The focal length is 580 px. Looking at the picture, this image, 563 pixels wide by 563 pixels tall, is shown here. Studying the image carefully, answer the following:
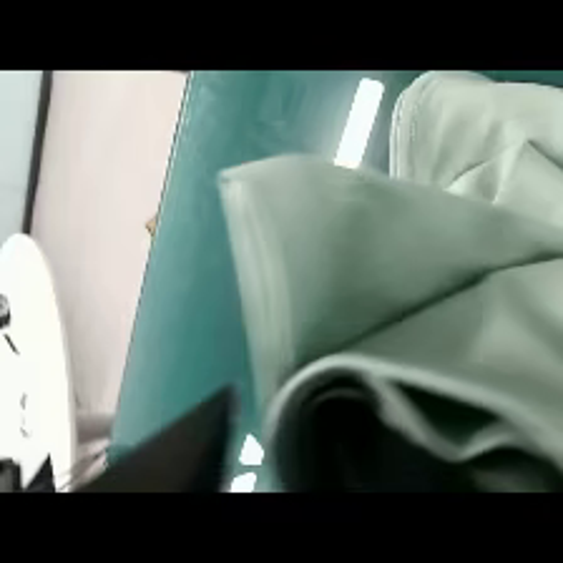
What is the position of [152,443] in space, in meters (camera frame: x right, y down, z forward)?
(-0.020, 0.028, 0.124)

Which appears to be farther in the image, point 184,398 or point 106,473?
point 184,398

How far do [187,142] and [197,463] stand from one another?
39.0 centimetres

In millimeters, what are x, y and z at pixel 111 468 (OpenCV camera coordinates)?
(-26, 30, 112)

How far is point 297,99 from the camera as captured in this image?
1.157 feet

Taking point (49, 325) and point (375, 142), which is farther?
point (49, 325)

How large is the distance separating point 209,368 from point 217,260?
0.266 feet

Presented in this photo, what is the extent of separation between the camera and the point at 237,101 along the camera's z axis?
0.407 meters

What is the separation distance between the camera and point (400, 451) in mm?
122

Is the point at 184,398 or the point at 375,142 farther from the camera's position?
the point at 184,398

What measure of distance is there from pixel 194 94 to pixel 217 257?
0.136 m

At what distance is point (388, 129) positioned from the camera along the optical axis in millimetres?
293

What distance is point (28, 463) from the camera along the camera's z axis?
2.868ft

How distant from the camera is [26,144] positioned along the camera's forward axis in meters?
2.858

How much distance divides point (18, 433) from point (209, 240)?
0.648m

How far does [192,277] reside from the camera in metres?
0.455

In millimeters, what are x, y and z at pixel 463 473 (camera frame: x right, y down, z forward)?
(43, 31, 112)

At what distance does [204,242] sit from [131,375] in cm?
17.5

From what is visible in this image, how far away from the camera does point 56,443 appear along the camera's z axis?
76.9cm

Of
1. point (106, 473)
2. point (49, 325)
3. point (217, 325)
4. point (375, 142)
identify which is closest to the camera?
point (106, 473)

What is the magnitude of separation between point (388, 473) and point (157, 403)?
1.333 ft

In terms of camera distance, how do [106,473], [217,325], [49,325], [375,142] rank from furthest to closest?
[49,325] > [217,325] > [375,142] > [106,473]

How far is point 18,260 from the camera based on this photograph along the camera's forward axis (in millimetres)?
928
